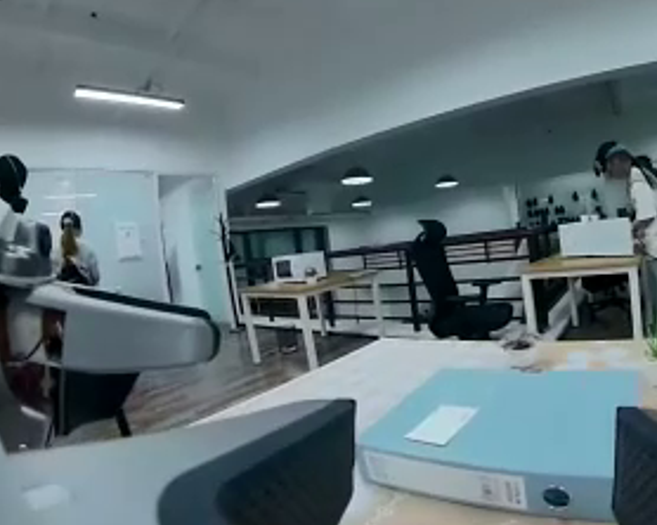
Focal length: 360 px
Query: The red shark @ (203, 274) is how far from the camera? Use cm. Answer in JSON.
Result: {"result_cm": null}
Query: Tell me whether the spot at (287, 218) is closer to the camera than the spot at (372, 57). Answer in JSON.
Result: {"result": false}
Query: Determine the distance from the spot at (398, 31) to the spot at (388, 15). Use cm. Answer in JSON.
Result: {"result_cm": 24}
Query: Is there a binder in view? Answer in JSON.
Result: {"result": true}
